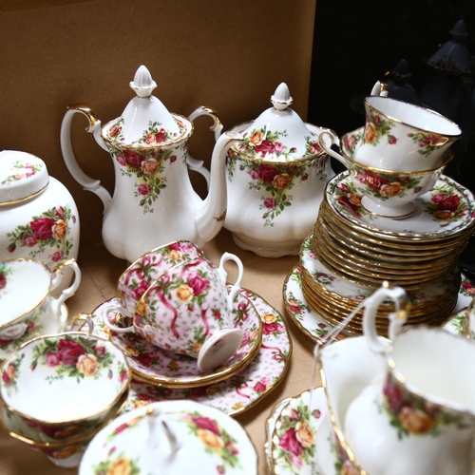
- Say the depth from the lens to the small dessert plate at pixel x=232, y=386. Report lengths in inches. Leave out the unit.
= 29.8
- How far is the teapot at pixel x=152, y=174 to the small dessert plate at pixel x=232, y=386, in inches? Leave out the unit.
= 9.3
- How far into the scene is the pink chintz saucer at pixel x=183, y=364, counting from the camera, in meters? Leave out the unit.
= 0.780
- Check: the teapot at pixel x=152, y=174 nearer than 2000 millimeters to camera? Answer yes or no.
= Yes.
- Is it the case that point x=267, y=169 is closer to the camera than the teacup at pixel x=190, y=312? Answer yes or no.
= No.
